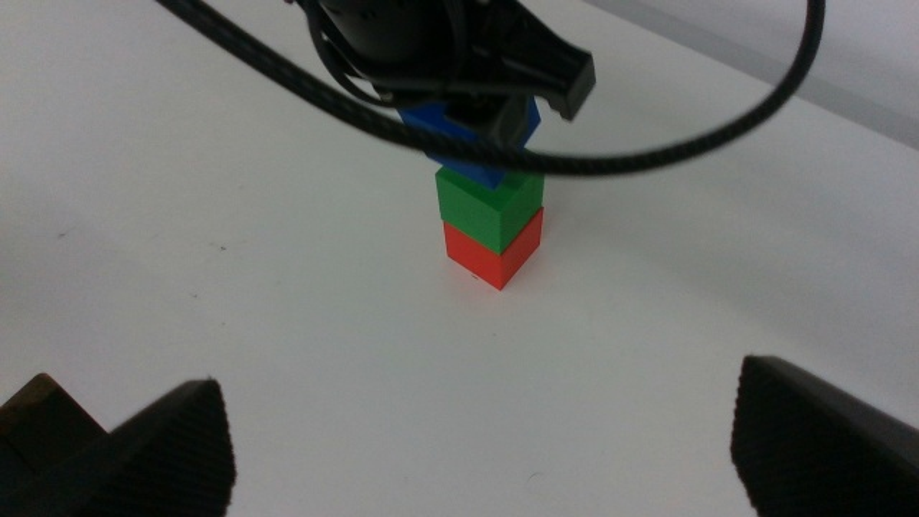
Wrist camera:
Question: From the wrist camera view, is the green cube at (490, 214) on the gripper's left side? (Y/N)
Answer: N

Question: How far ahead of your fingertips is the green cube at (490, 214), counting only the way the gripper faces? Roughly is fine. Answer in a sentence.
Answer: Ignoring sideways offset, the green cube at (490, 214) is ahead of the fingertips along the tool axis by 28 centimetres.

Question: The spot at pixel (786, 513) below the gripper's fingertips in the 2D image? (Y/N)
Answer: Y.

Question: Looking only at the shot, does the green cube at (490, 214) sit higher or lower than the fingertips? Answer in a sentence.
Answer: In the shot, the green cube at (490, 214) appears higher than the fingertips.

